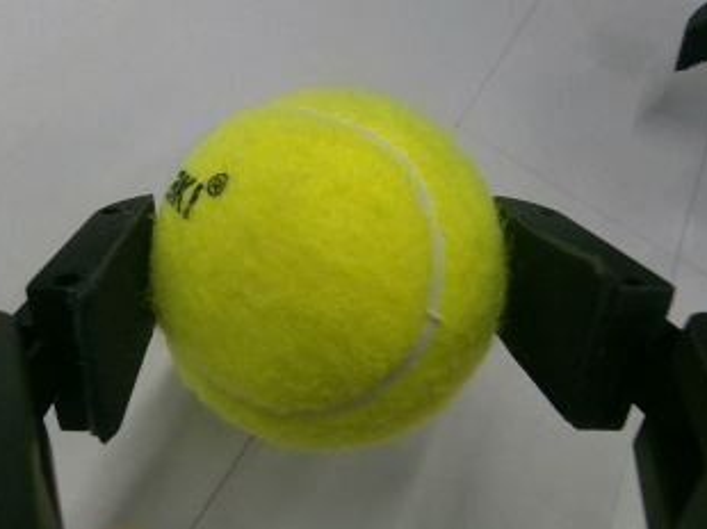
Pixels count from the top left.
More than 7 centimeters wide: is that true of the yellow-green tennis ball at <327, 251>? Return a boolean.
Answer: False
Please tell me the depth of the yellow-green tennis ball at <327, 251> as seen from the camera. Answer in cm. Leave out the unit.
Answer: 6.2
